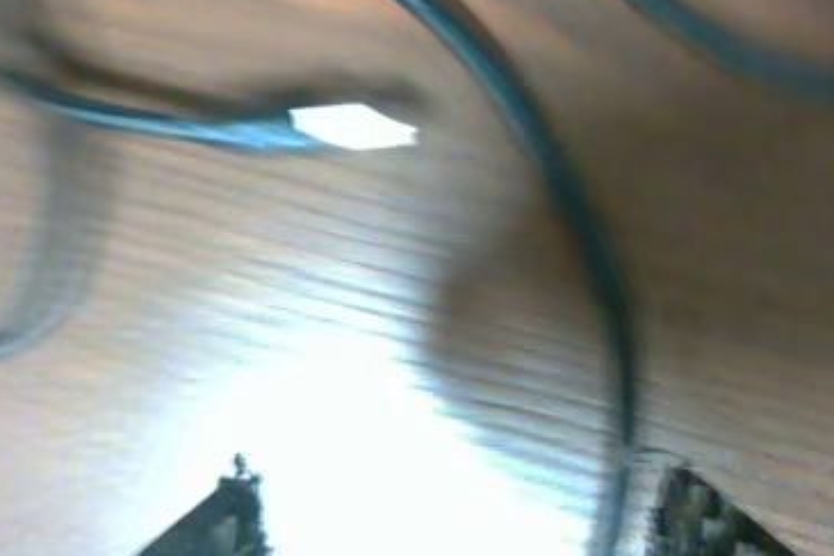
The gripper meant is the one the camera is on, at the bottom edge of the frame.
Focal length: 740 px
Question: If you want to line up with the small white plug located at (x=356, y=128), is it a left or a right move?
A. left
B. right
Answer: A. left

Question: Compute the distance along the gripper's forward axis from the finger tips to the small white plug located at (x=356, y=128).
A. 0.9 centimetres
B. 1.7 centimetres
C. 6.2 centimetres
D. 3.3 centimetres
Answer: C. 6.2 centimetres

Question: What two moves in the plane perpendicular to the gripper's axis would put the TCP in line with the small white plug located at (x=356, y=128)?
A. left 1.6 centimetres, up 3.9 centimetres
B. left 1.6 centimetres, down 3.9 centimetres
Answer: A. left 1.6 centimetres, up 3.9 centimetres

